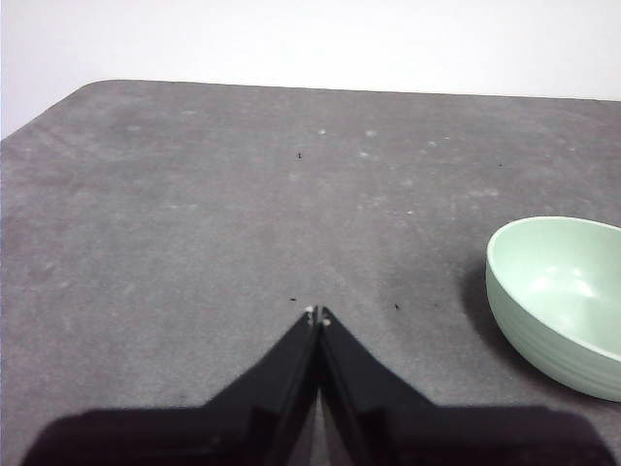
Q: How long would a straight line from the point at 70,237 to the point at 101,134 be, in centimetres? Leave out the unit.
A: 22.3
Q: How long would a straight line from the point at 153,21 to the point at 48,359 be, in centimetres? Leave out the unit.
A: 58.0
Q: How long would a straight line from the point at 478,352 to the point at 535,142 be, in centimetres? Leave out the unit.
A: 41.3
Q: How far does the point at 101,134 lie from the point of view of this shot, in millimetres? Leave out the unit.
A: 532
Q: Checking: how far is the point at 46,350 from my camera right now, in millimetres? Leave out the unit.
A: 262
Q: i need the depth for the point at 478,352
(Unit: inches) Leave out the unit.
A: 11.0
